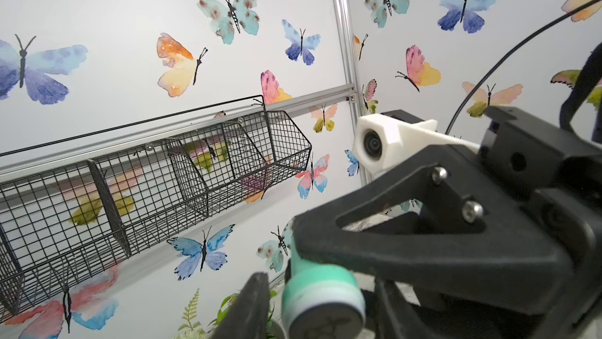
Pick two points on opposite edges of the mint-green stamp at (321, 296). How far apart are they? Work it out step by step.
Physical span ≈ 2.4 cm
Opposite edges: (283, 291), (365, 303)
Span in the image = √((365 − 283)² + (303 − 291)²) = 83 px
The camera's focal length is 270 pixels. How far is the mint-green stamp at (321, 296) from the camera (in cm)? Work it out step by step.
Depth = focal length × physical span ÷ span in the image = 270 × 2.4 ÷ 83 = 7.8 cm
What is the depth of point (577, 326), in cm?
8.6
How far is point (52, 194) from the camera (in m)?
0.392
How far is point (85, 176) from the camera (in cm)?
41.9
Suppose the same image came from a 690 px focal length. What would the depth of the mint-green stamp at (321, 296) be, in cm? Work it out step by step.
Depth = focal length × physical span ÷ span in the image = 690 × 2.4 ÷ 83 = 20.0 cm
